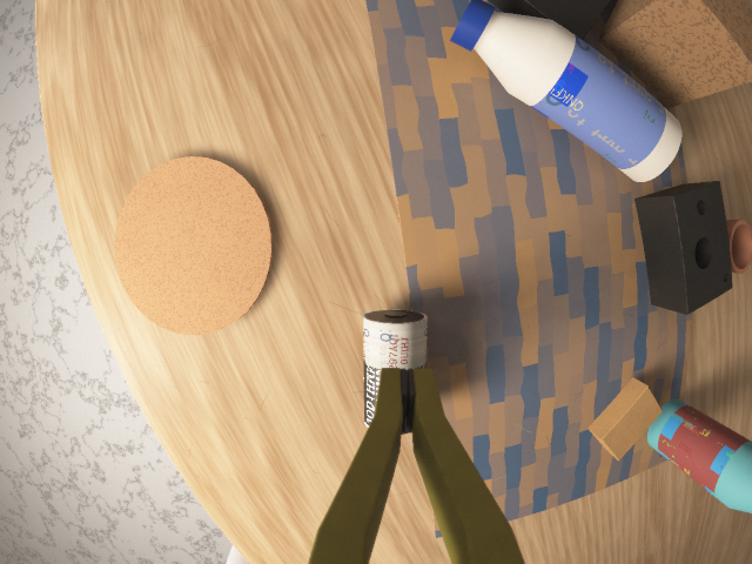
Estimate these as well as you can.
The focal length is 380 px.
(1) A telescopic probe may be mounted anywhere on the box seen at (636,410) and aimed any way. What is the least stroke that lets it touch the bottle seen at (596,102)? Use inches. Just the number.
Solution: 5.4
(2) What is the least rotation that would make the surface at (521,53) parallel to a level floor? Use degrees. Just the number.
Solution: 45
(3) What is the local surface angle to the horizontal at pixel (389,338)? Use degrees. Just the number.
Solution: 16
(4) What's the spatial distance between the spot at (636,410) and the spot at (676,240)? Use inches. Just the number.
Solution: 4.7
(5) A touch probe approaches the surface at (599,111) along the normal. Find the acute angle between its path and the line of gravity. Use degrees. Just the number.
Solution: 43
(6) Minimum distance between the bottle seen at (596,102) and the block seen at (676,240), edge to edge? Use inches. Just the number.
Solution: 0.7
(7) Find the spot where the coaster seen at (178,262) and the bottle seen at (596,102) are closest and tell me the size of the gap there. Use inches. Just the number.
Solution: 5.3
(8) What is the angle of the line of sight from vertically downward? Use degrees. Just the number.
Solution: 8
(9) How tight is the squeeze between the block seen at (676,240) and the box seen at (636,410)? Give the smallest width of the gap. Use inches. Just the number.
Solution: 2.1
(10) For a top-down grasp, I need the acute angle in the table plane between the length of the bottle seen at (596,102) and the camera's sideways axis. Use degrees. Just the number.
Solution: 26
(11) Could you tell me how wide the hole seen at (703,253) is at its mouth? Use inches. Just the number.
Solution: 0.8
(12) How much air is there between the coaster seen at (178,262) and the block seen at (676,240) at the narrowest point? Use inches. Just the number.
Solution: 9.2
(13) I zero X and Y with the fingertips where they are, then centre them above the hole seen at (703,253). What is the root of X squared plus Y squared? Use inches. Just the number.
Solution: 8.2
